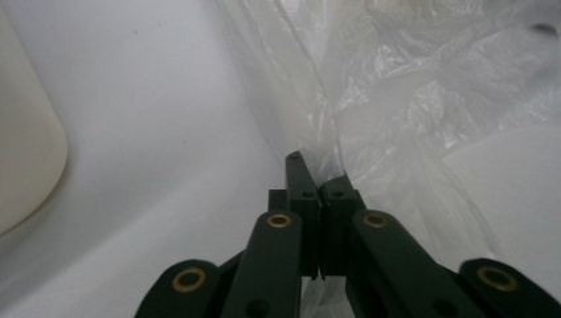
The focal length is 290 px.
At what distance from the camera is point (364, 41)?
0.16 m

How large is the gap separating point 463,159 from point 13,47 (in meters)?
0.23

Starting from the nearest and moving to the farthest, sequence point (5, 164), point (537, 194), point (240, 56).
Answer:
1. point (5, 164)
2. point (537, 194)
3. point (240, 56)

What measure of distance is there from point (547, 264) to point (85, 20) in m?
0.26

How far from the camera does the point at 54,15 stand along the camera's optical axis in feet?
0.59

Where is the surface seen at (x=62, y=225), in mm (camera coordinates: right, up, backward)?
(-84, -26, -110)

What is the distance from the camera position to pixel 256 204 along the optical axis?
0.11m

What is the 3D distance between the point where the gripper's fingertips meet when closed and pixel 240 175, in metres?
0.03

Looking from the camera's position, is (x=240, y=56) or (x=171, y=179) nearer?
(x=171, y=179)

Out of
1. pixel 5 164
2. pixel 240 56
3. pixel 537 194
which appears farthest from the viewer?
pixel 240 56

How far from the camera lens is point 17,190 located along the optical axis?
97 mm

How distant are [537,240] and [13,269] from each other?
187 millimetres

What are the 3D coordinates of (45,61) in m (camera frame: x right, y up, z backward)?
(-0.131, 0.054, -0.159)

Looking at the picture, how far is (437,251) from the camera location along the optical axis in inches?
3.34

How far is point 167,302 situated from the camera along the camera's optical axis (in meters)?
0.05

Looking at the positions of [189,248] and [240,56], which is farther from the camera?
[240,56]

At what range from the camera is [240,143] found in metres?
0.13

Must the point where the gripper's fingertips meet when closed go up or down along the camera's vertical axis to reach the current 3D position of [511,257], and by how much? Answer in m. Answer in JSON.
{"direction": "down", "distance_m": 0.027}

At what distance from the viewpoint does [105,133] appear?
0.13m

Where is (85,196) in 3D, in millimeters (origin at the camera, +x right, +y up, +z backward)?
(-79, -15, -116)

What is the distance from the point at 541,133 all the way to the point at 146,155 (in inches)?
6.44

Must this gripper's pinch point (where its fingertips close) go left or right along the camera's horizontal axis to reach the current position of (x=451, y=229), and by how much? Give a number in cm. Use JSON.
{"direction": "right", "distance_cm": 4.2}

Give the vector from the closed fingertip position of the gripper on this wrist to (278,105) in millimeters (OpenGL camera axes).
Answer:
(-11, 30, -8)

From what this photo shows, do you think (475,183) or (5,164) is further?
(475,183)

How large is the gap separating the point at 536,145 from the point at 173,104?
0.16m

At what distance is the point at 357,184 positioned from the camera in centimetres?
9.6

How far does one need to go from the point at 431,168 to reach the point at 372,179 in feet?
0.07
